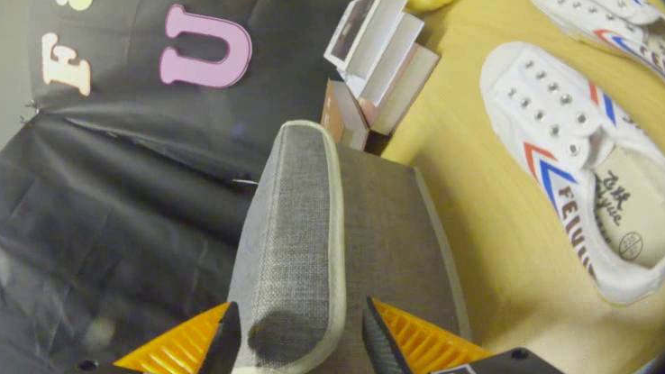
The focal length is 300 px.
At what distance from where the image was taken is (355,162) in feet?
0.98

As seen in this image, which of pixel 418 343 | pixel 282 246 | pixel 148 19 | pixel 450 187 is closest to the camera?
pixel 418 343

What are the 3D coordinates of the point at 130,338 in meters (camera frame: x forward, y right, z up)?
(0.571, -0.547, -0.487)

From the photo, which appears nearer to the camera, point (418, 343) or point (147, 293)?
point (418, 343)

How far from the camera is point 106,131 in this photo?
98.1cm

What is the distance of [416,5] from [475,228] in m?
0.39

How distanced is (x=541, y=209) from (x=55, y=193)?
1286mm

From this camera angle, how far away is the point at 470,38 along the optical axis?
12.44 inches

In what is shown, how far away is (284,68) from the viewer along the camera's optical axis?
846mm

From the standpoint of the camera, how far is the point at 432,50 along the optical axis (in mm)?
398

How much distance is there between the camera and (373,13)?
360 millimetres

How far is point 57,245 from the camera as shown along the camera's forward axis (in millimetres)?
619

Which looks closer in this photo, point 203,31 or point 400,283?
point 400,283

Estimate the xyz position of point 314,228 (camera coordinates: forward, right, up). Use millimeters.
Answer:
(184, -11, -30)

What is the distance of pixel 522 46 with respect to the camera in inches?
7.08

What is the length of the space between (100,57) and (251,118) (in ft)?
2.24

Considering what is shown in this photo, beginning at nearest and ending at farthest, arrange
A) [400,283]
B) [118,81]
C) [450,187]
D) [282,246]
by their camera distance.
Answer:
[282,246]
[400,283]
[450,187]
[118,81]

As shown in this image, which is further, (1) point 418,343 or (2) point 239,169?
(2) point 239,169

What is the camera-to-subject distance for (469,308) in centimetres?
23.5

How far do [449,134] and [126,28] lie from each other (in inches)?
41.24

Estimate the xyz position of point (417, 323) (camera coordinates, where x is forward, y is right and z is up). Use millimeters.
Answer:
(113, 39, -68)

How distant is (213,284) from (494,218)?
842 millimetres

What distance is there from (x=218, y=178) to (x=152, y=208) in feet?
0.97
